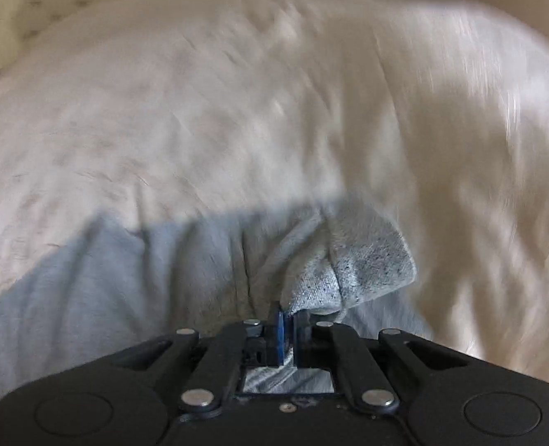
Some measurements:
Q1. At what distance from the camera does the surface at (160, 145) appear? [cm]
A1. 34.7 centimeters

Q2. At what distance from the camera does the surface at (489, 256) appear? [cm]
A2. 20.0 centimeters

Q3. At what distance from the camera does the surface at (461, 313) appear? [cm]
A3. 18.7 centimeters

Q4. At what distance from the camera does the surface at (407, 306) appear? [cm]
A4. 20.0 centimeters

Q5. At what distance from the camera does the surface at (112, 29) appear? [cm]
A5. 77.0 centimeters

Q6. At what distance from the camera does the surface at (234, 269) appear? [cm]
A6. 23.8 centimeters

